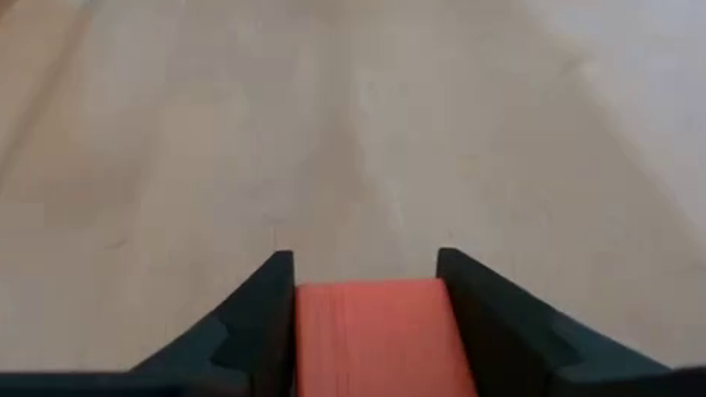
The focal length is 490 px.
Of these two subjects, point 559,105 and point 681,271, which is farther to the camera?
point 559,105

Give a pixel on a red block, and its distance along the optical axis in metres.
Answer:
(385, 365), 0.086 metres

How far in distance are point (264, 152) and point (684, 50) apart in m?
0.146

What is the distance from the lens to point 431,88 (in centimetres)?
16.4

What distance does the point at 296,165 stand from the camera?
0.461ft

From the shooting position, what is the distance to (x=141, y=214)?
129mm

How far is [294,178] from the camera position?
13.7 cm

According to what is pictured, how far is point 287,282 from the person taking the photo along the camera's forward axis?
0.289 feet

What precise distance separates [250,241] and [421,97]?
7.5 cm

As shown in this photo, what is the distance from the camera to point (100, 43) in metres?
0.190

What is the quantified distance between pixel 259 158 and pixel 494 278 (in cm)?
7.8

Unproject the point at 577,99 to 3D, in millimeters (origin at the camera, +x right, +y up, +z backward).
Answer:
(70, 31, -157)

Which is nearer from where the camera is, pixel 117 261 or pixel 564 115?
pixel 117 261

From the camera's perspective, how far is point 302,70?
17.4 cm

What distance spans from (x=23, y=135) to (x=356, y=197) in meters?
0.114

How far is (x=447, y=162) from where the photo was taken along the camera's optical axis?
0.140 metres

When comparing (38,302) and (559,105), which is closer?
(38,302)

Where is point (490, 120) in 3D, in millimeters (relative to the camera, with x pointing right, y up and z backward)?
(41, 24, -151)
